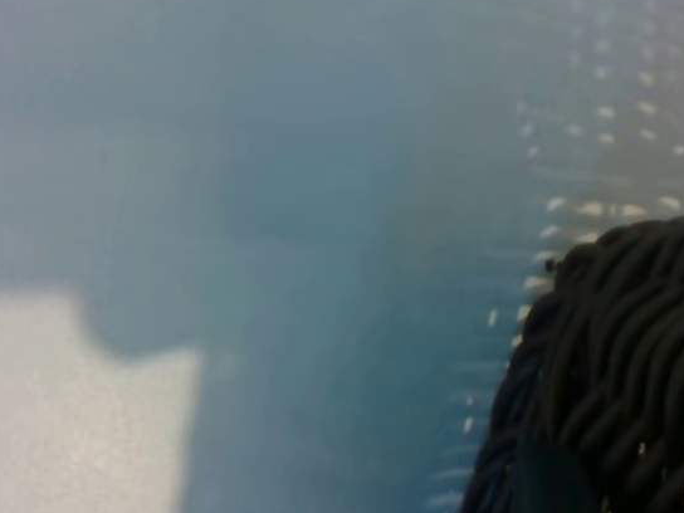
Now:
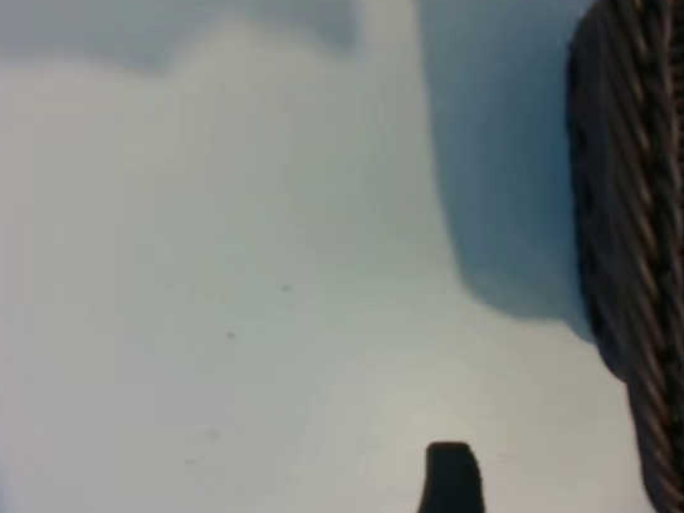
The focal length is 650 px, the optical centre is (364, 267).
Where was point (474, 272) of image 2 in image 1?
out of view
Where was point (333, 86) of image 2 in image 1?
[152, 266]
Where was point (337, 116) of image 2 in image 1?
[144, 330]
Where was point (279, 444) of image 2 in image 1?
out of view
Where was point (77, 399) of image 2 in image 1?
out of view
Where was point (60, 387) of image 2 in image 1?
out of view
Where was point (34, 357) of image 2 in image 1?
out of view
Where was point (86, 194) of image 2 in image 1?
out of view
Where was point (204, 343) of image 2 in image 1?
out of view
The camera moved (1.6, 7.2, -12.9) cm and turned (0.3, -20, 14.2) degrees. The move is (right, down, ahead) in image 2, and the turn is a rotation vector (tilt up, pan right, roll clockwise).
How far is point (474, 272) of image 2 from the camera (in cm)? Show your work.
In image 1: out of view, so can't triangulate
Depth ≈ 26.4 cm
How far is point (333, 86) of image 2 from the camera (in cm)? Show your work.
In image 1: (152, 266)
Lens distortion: small
With the camera's turn undone = (152, 266) rotated by (-0.3, 20, -14.2) degrees = (390, 292)
Parallax in y = 292 - 86 = 206 px
Pixels from centre = 292 - 267 = 25 px
Depth = (focal length · move down - pixels from centre · move ahead) / parallax = (650 · 7.2 - 25 · (-12.9)) / 206 = (4680 - (-322.5)) / 206 = 5002.5 / 206 = 24.3 cm
